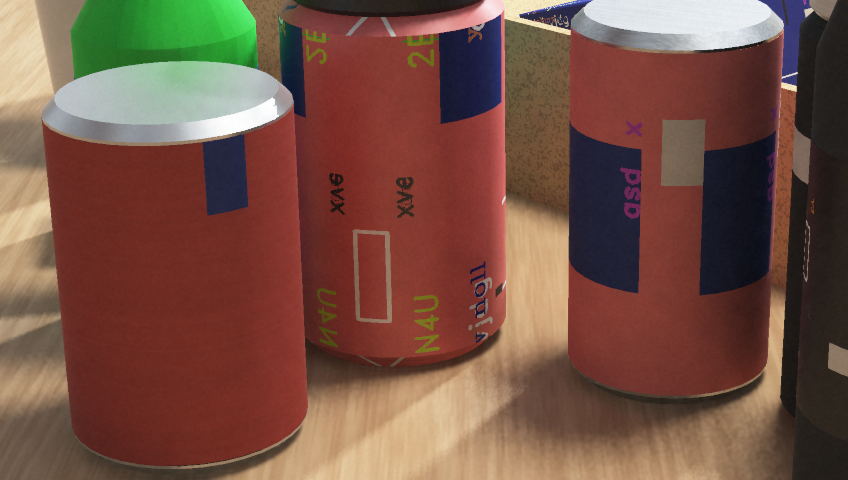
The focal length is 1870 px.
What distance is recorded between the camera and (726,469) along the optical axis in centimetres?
55.6

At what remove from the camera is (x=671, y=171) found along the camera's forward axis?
1.856ft

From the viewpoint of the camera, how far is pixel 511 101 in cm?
77.5

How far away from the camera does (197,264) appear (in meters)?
0.533

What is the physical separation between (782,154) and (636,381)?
12.5 centimetres

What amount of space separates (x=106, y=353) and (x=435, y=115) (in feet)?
0.426

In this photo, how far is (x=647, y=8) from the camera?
584 mm

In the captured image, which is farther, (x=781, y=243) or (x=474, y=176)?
(x=781, y=243)

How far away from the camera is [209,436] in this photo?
553 millimetres

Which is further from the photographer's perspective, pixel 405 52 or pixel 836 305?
pixel 405 52

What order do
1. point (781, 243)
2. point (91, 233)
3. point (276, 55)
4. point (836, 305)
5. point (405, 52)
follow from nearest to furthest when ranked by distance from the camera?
point (836, 305) < point (91, 233) < point (405, 52) < point (781, 243) < point (276, 55)

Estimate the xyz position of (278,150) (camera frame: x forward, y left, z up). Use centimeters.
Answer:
(54.1, 4.2, 2.6)

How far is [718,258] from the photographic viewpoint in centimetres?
57.8

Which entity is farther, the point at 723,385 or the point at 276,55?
the point at 276,55

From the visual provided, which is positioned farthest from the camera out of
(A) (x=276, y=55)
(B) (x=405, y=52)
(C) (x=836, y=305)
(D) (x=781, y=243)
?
(A) (x=276, y=55)

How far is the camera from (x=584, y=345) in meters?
0.605

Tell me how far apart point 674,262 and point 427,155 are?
3.40 inches

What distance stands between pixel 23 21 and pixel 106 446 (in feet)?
1.885

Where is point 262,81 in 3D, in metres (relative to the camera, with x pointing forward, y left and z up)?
(0.559, 0.048, 0.047)

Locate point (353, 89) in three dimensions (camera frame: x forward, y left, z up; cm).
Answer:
(59.0, 2.2, 4.8)

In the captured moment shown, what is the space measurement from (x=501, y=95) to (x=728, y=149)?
0.283 ft

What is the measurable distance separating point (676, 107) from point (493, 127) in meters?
0.076

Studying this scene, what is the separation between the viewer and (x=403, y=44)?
1.913ft
